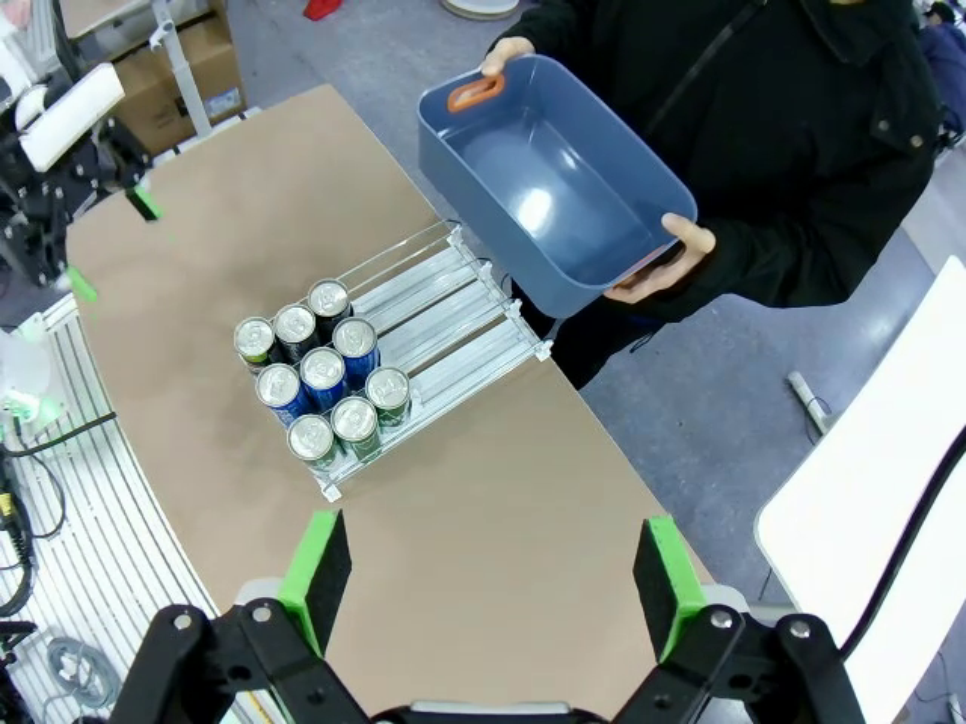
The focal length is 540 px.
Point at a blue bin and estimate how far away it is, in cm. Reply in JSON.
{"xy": [565, 195], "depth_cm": 61.2}
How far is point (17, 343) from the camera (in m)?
0.708
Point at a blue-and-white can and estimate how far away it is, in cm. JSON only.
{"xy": [279, 391], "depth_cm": 59.0}
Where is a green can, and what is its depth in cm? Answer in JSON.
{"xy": [353, 415], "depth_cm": 59.5}
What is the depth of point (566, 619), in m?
0.689
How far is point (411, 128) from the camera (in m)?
1.972
